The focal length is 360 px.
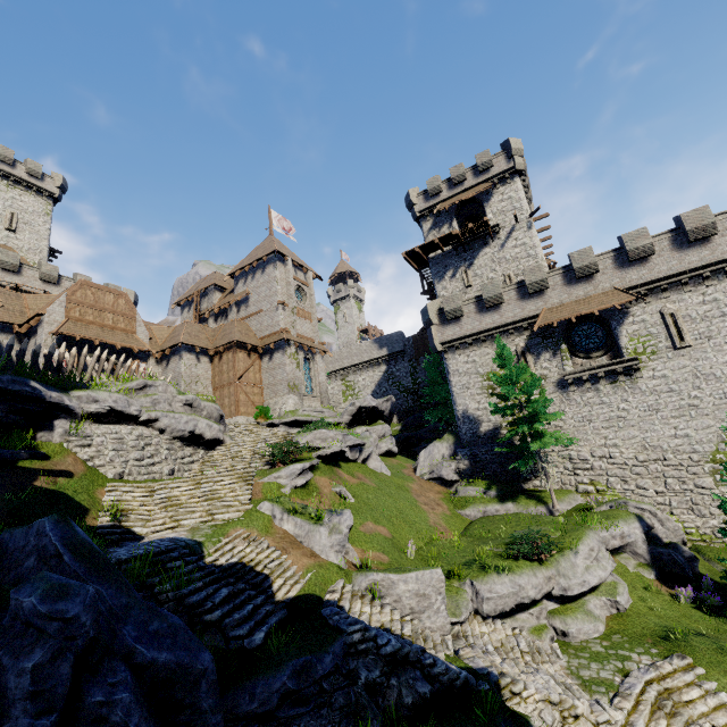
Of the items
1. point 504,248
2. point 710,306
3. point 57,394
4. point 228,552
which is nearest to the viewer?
point 228,552

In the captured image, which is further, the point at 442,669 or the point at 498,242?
the point at 498,242

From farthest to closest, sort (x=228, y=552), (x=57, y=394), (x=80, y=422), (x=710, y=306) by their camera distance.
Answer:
(x=710, y=306) > (x=80, y=422) > (x=57, y=394) > (x=228, y=552)

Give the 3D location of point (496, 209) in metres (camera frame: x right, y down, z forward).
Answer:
(12.52, -14.44, 34.09)

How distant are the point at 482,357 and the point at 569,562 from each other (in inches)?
600

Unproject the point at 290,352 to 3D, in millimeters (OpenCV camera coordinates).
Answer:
(-6677, -983, 33125)

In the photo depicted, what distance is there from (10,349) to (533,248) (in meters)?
35.4

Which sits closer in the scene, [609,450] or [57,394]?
[57,394]

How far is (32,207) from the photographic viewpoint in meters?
41.5

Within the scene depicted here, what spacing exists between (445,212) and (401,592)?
34.3m

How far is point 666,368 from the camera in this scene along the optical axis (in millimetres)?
21688

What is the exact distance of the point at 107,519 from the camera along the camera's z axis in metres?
12.6

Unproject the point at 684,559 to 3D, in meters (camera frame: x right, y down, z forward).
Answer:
(14.48, 8.84, 16.41)

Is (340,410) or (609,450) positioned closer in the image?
(609,450)

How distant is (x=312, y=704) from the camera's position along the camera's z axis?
744 centimetres

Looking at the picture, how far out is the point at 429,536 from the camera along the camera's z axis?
18.2 meters

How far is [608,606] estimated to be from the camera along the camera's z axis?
46.3ft

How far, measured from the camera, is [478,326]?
27.3m

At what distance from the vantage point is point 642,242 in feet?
74.0

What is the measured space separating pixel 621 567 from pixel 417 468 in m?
14.0

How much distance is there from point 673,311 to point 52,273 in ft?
170

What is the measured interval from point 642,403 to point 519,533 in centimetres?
1269

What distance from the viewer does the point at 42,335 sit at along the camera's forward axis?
2233 centimetres
